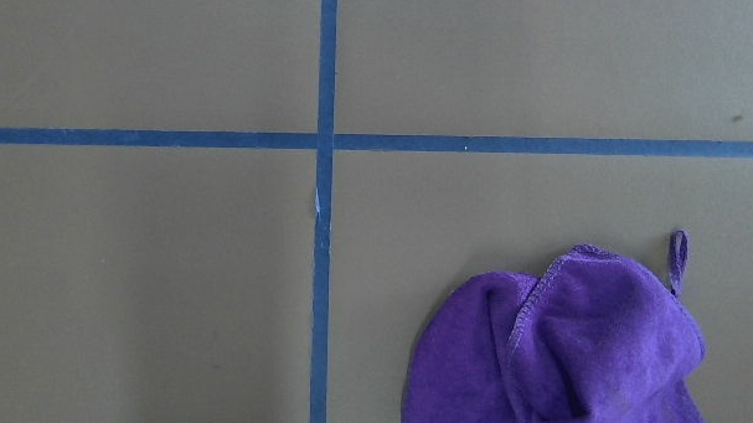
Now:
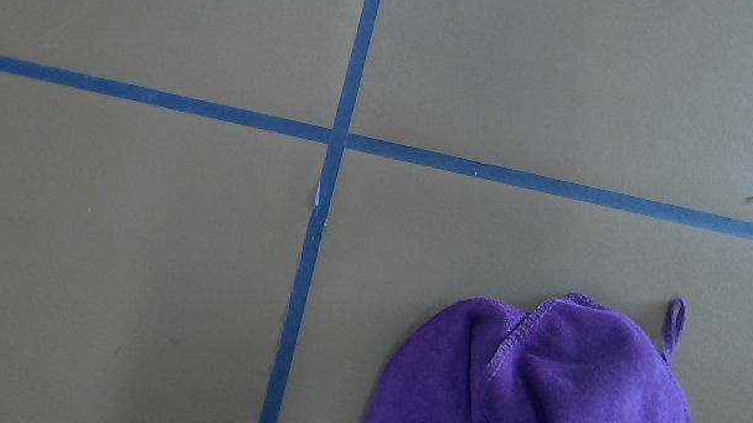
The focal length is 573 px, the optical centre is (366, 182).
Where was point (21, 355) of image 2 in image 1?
[76, 408]
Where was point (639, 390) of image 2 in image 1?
[653, 333]
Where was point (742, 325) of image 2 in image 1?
[743, 242]
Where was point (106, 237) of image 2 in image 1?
[125, 284]
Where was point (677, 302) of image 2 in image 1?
[679, 233]
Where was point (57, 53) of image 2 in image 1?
[29, 114]
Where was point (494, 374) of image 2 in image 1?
[516, 345]
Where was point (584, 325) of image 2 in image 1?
[594, 279]
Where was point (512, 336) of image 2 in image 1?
[528, 303]
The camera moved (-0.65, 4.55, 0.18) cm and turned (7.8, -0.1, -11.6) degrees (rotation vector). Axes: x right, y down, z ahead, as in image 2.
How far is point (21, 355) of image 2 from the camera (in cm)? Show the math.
In image 1: (76, 408)
Lens distortion: small
Corrected for the turn = (76, 408) rotated by (-7.8, 0.1, 11.6) degrees = (10, 434)
Parallax in y = 434 - 355 = 79 px
Pixels from centre = 434 - 182 = 252 px
Depth = (focal length * move down - pixels from centre * move ahead) / parallax = (573 * 4.55 - 252 * 0.18) / 79 = (2607.15 - 45.36) / 79 = 2561.79 / 79 = 32.4 cm
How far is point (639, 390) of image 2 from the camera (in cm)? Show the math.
In image 1: (653, 333)
Lens distortion: small
Corrected for the turn = (653, 333) rotated by (-7.8, 0.1, 11.6) degrees = (623, 479)
Parallax in y = 479 - 390 = 89 px
Pixels from centre = 479 - 182 = 297 px
Depth = (focal length * move down - pixels from centre * move ahead) / parallax = (573 * 4.55 - 297 * 0.18) / 89 = (2607.15 - 53.46) / 89 = 2553.69 / 89 = 28.7 cm
